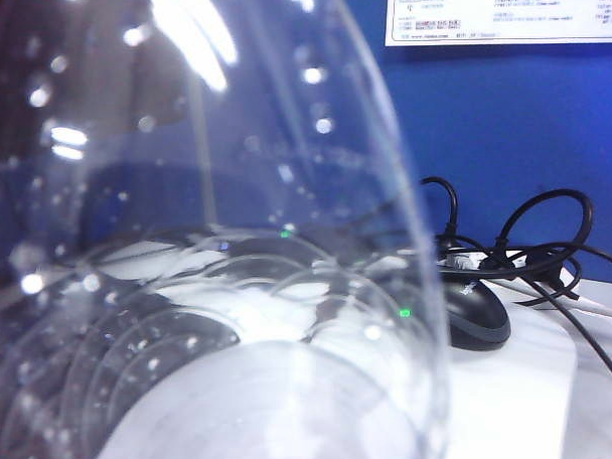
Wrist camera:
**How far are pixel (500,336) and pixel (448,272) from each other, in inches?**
2.0

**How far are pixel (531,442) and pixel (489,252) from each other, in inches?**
7.1

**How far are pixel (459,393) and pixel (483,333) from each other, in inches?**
1.6

